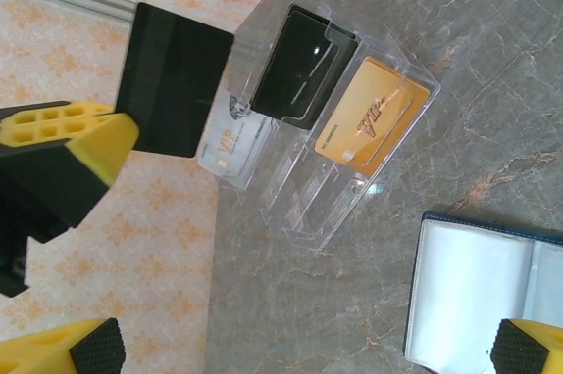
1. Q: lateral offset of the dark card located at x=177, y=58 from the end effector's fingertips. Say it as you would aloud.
Seven centimetres to the left.
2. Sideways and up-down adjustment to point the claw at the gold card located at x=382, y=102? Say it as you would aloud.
Six centimetres to the right; one centimetre up.
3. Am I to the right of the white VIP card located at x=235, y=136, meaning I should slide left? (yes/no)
Yes.
